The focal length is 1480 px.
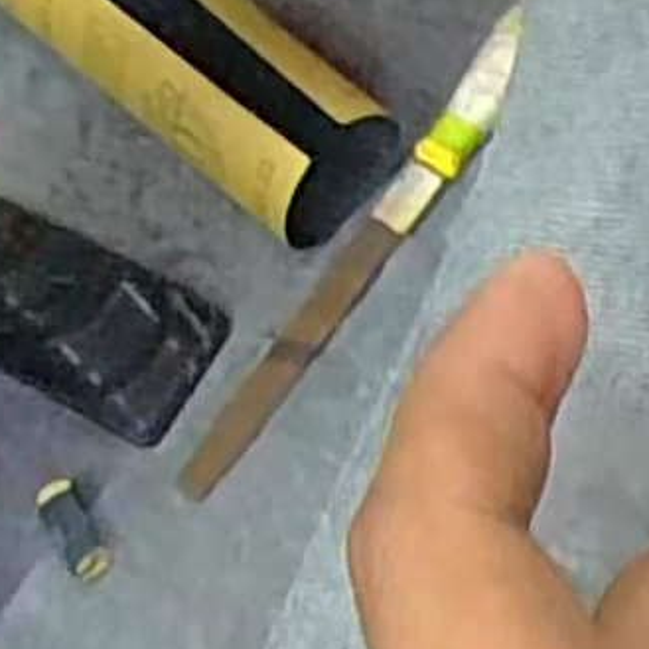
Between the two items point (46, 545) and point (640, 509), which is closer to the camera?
point (640, 509)

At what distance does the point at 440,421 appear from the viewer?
0.476 feet

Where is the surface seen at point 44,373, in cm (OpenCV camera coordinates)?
(-13.5, 2.4, 72.8)

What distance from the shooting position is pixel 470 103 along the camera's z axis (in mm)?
741

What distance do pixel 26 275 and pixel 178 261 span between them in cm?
7.5

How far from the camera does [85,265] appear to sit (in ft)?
2.445

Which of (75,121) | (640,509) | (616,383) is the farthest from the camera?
(75,121)

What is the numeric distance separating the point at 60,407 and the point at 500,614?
0.607m

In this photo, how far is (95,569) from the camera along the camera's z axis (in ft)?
2.239

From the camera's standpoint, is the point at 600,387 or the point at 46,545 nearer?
the point at 600,387

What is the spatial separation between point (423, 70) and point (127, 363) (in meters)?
0.220

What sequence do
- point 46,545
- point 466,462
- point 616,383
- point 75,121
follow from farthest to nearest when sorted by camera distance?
point 75,121 > point 46,545 > point 616,383 > point 466,462

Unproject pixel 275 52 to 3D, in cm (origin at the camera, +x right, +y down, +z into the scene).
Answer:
(-2.3, -13.0, 70.6)

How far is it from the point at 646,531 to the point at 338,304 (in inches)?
19.77

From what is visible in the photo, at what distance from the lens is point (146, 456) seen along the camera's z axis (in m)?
0.706

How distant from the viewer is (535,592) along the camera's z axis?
133mm

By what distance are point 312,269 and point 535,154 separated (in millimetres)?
424

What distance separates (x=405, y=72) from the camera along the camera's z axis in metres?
0.776

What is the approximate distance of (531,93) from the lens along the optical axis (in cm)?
31.2

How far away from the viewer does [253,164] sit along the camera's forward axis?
678 millimetres

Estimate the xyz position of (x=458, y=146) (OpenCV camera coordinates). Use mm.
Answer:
(68, -89, 739)

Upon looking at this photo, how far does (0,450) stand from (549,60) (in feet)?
1.523
